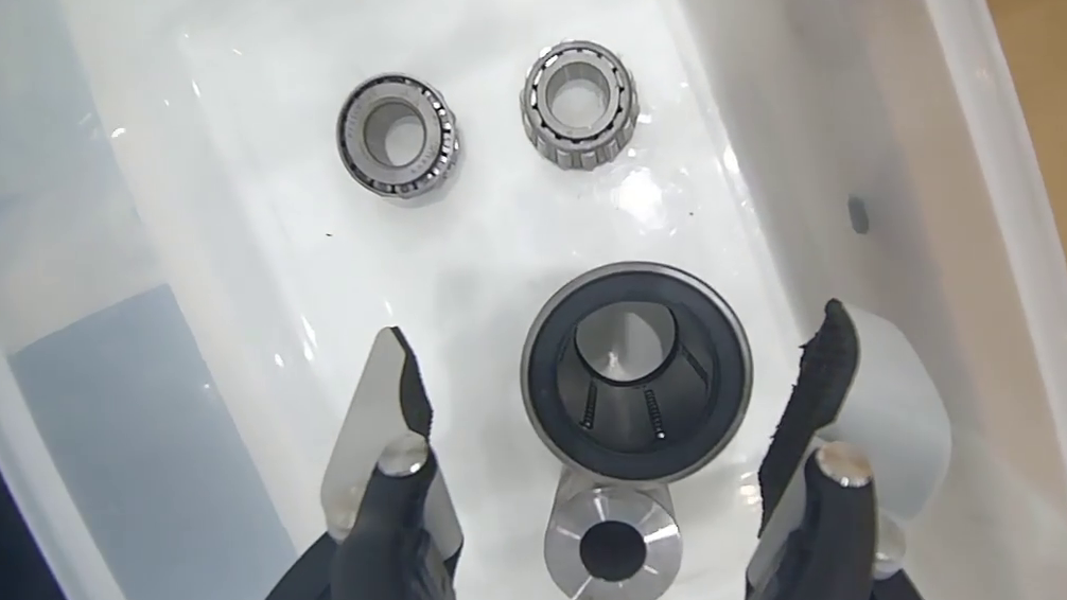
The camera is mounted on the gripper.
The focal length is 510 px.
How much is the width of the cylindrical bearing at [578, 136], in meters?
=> Around 0.036 meters across.
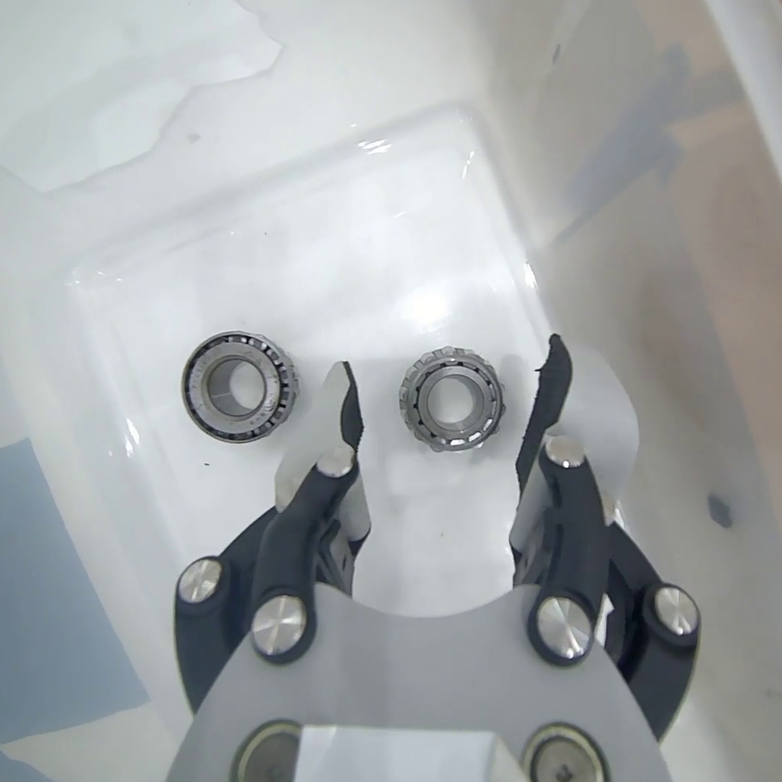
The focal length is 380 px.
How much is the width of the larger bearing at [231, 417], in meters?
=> Around 0.039 meters across.
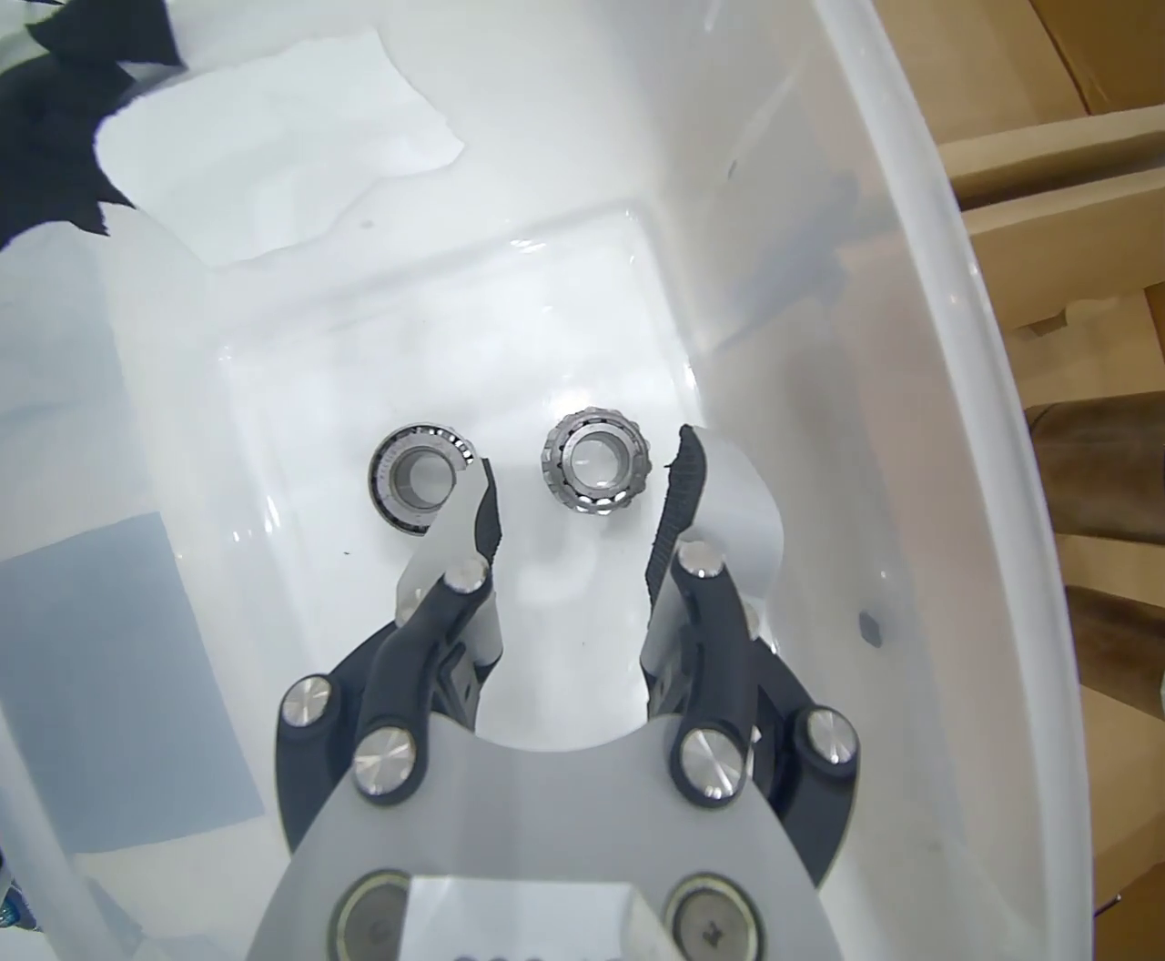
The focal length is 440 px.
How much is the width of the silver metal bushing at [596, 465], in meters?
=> Around 0.036 meters across.
